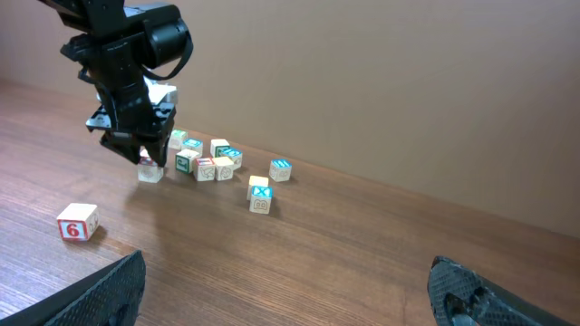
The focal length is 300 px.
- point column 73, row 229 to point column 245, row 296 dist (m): 0.206
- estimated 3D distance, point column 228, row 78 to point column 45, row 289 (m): 0.483
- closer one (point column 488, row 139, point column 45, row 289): point column 45, row 289
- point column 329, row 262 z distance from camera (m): 0.375
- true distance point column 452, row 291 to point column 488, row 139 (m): 0.570
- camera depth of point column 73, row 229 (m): 0.325
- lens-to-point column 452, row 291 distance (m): 0.082
